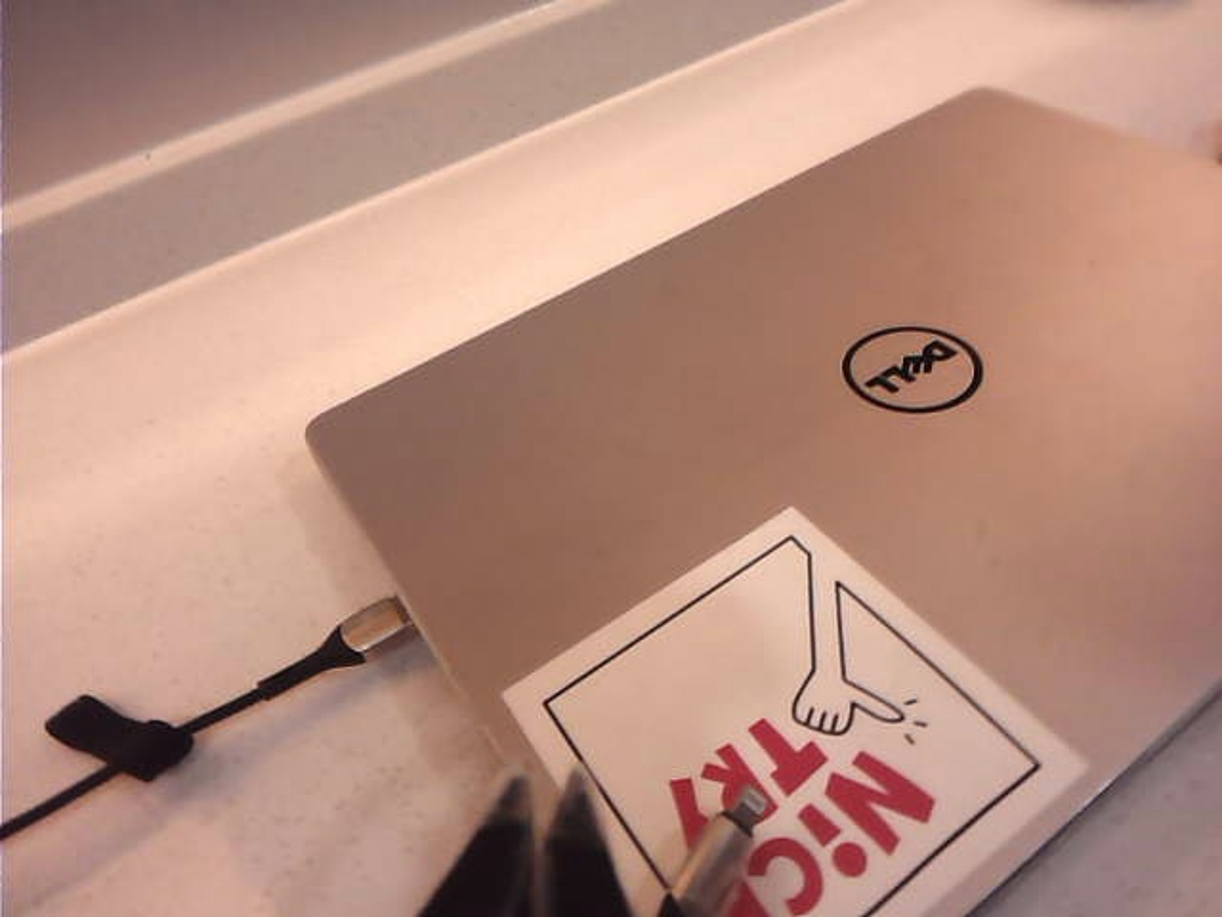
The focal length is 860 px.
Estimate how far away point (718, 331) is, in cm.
28.9
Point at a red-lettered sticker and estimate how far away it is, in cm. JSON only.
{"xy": [802, 765], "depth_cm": 18.4}
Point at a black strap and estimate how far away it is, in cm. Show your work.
Location: (111, 736)
Opposite edges: (107, 763), (126, 717)
Size in the image = √((126 − 107)² + (763 − 717)²) = 50 px
Real size ≈ 1.4 cm
Depth = focal length × real size / size in the image = 860 × 1.4 / 50 = 24.1 cm
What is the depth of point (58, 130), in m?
0.355
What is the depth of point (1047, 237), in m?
0.299
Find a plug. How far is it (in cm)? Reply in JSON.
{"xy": [375, 625], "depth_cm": 23.5}
